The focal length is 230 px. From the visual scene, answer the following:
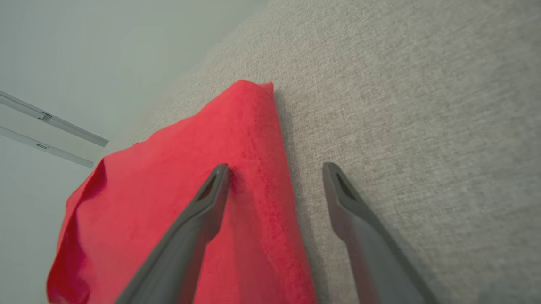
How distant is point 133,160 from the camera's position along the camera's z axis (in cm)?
16.7

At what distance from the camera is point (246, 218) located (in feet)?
0.33

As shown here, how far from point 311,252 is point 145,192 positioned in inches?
4.11

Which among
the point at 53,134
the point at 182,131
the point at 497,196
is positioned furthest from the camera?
the point at 53,134

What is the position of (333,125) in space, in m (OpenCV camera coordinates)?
(0.034, -0.014, 0.125)

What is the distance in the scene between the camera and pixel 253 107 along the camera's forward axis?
4.84 inches

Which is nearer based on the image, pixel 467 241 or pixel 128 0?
pixel 467 241

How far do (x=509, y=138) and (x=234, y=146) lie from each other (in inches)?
4.24

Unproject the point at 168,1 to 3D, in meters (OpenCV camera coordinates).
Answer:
(-0.257, -0.381, 0.571)

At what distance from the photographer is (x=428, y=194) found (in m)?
0.09

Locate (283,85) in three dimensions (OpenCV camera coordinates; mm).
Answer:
(9, -48, 167)

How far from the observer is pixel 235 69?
0.23 metres

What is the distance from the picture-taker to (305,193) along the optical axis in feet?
0.39

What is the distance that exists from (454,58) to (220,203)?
0.390 ft

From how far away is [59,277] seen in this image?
160 millimetres

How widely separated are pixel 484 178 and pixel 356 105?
62 mm

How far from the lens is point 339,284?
94 millimetres

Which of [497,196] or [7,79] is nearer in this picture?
[497,196]

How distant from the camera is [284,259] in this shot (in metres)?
0.09

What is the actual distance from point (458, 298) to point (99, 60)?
36.81 inches

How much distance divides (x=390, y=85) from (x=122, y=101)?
975mm

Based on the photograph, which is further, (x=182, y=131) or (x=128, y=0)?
(x=128, y=0)

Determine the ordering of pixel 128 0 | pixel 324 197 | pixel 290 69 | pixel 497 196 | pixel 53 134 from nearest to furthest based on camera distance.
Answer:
pixel 497 196 < pixel 324 197 < pixel 290 69 < pixel 128 0 < pixel 53 134
